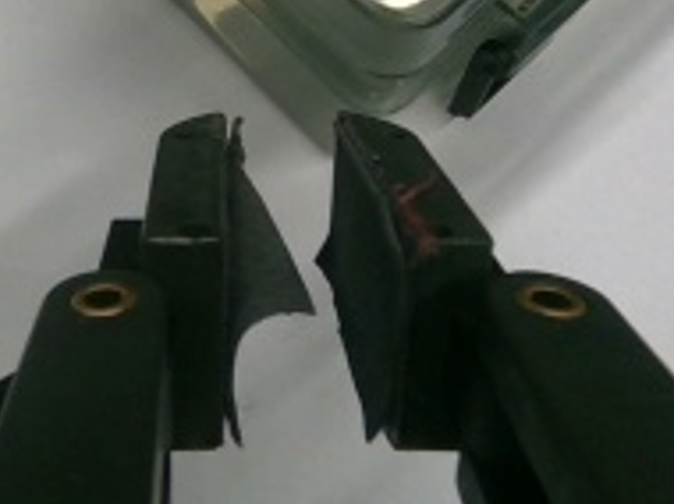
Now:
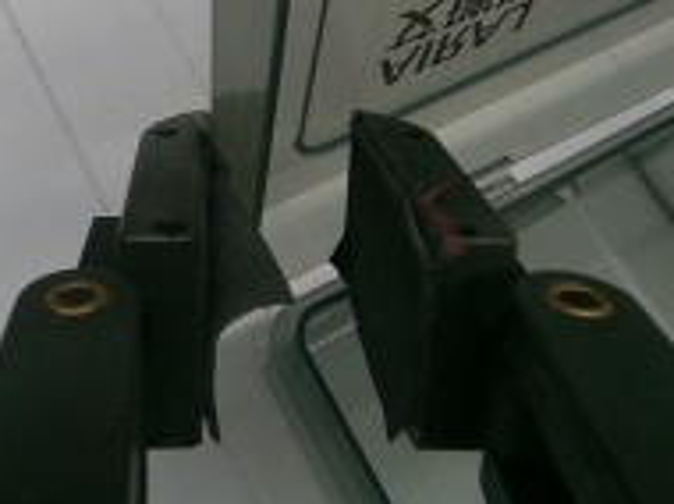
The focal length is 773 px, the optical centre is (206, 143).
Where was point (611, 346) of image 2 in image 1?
on the gripper
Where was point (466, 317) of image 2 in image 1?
on the gripper
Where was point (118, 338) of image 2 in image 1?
on the gripper
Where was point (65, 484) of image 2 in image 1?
on the gripper
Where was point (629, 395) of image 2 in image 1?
on the gripper
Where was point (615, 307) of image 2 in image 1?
on the gripper
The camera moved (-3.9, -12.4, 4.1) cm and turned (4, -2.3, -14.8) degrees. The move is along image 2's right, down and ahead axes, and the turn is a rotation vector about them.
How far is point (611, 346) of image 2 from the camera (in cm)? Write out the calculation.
Same point in image 1: it moves with the camera, so can't triangulate
Estimated depth: about 6.3 cm
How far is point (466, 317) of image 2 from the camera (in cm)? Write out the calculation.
Same point in image 1: it moves with the camera, so can't triangulate
Estimated depth: about 7.4 cm
